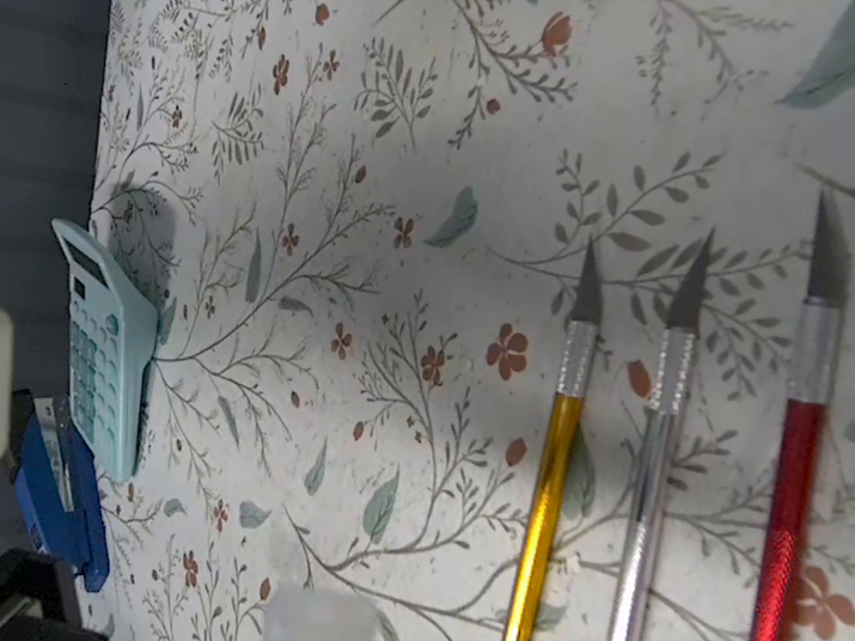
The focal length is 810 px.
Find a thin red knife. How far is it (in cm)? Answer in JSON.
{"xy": [828, 273], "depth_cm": 17.5}
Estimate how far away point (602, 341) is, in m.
0.225
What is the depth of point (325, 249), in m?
0.345
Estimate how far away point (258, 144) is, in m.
0.402
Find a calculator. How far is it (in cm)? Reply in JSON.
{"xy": [110, 318], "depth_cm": 49.1}
